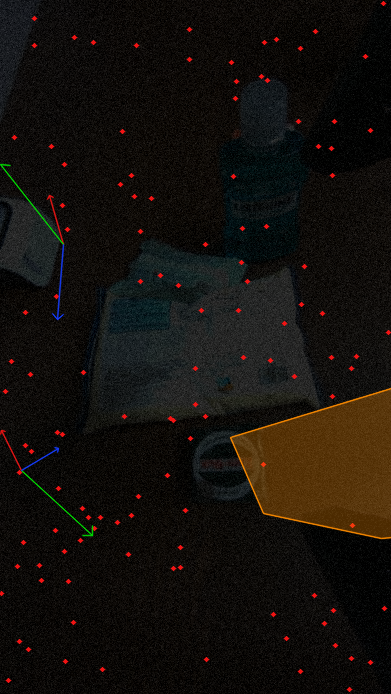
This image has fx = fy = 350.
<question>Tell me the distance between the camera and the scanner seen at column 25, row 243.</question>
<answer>38.0cm or so.</answer>
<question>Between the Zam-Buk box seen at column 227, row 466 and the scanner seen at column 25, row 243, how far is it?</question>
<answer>The distance is about 31.1cm.</answer>
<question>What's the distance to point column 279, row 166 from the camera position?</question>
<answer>27.3cm.</answer>
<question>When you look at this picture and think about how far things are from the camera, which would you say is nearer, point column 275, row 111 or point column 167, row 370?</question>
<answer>The closer one is point column 275, row 111.</answer>
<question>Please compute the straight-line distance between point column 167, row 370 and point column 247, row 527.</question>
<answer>Estimated: 14.8cm.</answer>
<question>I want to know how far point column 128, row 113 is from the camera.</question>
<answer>About 50.2cm.</answer>
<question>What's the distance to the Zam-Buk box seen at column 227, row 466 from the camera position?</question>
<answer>It's roughly 29.1cm from the lens.</answer>
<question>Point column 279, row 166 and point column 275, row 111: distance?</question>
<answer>Around 5.1cm.</answer>
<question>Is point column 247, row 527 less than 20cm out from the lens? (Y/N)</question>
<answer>N.</answer>
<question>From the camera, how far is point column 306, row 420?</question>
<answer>About 31.7cm.</answer>
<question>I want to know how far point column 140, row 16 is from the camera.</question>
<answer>I'd estimate 58.4cm.</answer>
